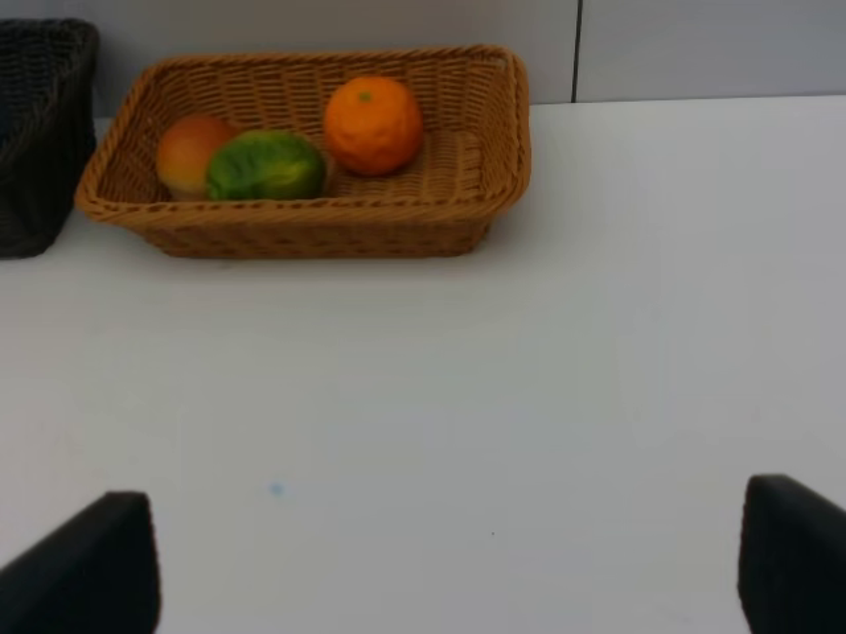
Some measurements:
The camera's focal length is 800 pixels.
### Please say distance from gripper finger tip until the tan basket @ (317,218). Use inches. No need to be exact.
15 inches

